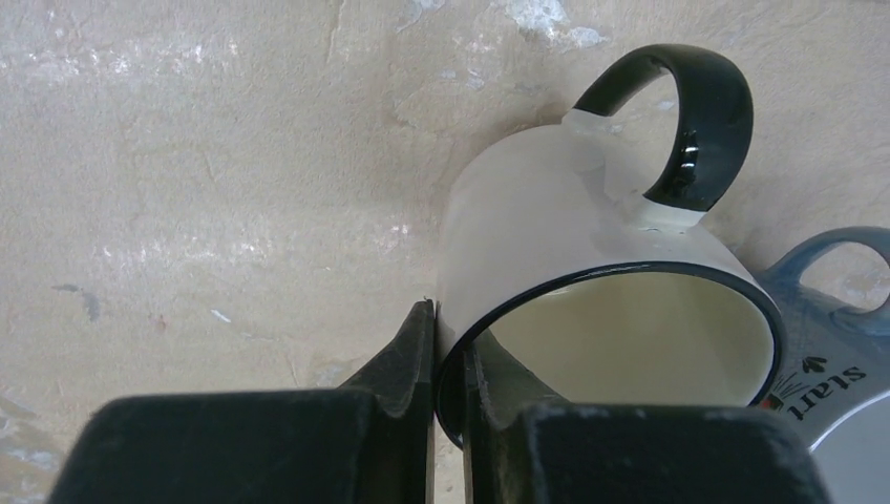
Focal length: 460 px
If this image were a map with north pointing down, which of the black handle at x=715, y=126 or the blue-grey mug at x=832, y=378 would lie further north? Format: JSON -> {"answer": "the blue-grey mug"}
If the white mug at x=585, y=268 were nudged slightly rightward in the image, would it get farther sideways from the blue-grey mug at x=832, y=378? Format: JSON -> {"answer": "no"}
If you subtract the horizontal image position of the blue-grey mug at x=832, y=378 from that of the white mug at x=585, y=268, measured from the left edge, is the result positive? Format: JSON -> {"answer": "no"}
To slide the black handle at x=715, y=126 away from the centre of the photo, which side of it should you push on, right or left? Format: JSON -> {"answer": "left"}
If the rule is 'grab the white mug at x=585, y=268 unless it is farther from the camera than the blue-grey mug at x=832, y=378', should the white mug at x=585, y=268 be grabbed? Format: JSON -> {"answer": "yes"}
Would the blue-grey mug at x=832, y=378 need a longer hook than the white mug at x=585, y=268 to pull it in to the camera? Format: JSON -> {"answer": "yes"}
